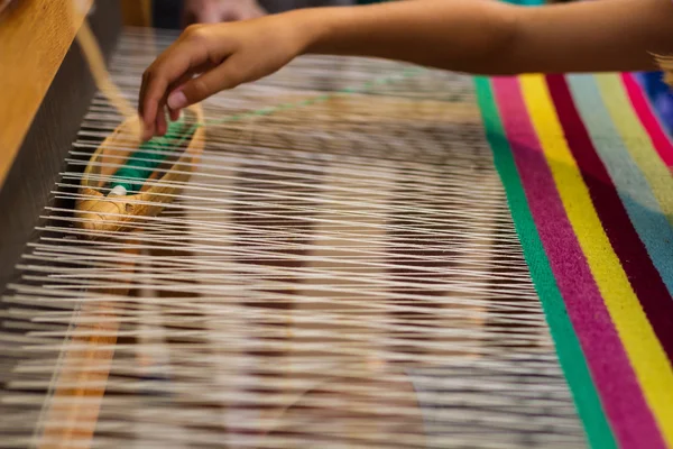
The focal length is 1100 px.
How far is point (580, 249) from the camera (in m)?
0.850
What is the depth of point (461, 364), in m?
0.741
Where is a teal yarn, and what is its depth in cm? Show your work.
Pixel: (148, 158)
Opposite edges: (110, 188), (184, 124)
Apparent span = sqrt((184 - 110)^2 + (188 - 124)^2) = 98 px
Real span ≈ 8.0 cm
Depth = focal length * real span / apparent span = 1100 * 8.0 / 98 = 89.8 cm
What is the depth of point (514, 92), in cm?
110.0
